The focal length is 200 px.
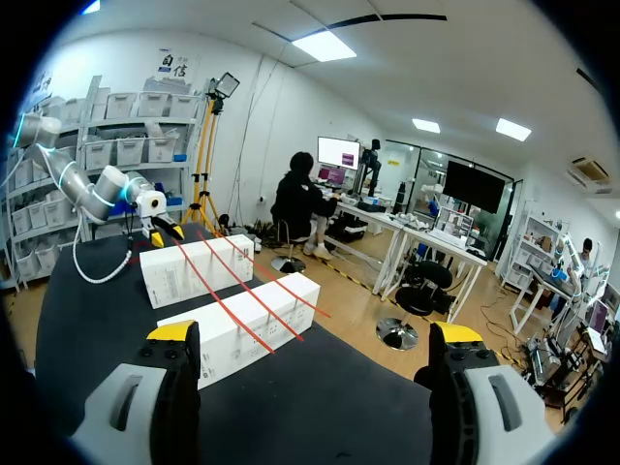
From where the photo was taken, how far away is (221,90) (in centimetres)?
133.3

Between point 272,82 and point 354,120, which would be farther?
point 354,120

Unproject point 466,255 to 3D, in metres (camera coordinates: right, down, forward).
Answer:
(1.203, 0.146, 1.298)

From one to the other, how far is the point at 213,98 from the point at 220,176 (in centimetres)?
113.2

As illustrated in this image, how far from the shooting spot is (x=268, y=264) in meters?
2.141

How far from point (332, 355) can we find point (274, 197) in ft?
10.145

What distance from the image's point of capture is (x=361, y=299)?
1836mm

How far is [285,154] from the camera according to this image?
3.071 metres

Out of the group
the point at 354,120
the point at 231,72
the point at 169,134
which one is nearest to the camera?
the point at 169,134

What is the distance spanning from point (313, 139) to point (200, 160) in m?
2.329

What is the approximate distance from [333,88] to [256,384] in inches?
166.32

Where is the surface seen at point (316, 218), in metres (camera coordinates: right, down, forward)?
(0.010, -0.192, 2.127)

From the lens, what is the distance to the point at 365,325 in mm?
1515

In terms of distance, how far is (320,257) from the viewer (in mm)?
2511

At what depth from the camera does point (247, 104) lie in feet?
7.241

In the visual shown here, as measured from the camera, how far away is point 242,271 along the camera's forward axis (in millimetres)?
490

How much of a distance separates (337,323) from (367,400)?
1.313 metres

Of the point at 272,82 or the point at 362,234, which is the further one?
the point at 362,234

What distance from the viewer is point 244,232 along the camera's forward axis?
7.437ft

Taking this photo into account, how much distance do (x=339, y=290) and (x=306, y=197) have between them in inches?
36.96

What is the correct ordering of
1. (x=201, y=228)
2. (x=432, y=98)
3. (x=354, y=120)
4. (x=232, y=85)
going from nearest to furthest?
(x=201, y=228) → (x=232, y=85) → (x=432, y=98) → (x=354, y=120)

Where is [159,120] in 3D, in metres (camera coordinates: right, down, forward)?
(-1.338, -0.998, 1.149)

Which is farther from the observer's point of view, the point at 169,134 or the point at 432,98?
the point at 432,98
